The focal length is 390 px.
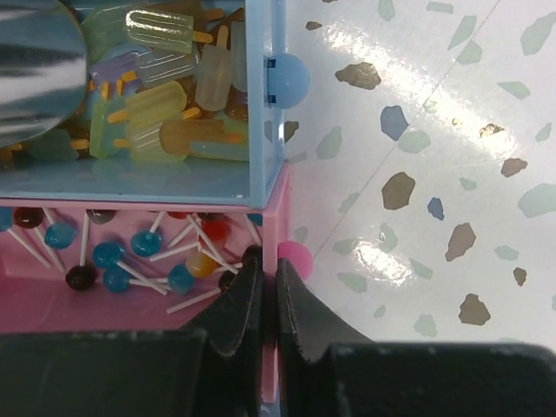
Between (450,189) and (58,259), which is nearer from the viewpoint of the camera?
(450,189)

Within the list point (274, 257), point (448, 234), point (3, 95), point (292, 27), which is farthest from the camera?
point (448, 234)

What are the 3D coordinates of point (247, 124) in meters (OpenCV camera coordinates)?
(-0.013, -0.036, 0.170)

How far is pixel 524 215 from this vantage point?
0.609 ft

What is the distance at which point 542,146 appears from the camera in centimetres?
17.6

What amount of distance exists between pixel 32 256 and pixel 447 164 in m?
0.222

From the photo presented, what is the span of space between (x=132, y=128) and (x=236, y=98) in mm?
49

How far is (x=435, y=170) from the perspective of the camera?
7.23 inches

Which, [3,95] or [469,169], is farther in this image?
[469,169]

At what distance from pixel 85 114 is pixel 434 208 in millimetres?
171

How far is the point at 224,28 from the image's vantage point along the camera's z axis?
6.31 inches

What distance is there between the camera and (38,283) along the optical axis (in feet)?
0.700

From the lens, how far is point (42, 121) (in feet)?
0.531

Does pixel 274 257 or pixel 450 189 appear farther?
pixel 450 189

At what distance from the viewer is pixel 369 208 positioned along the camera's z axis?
0.193 metres

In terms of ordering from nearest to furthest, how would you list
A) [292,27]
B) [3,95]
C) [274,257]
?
[274,257] → [3,95] → [292,27]

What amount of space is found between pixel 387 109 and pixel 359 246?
0.223 feet

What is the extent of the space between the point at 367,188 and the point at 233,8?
9.9cm

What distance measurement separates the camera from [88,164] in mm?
172

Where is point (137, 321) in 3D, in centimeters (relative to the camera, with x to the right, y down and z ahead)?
(-6.9, 5.5, 18.9)

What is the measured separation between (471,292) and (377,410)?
0.196 m

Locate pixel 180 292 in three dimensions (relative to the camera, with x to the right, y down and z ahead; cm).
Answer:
(-5.2, 4.5, 20.6)

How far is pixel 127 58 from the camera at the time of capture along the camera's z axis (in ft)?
0.563
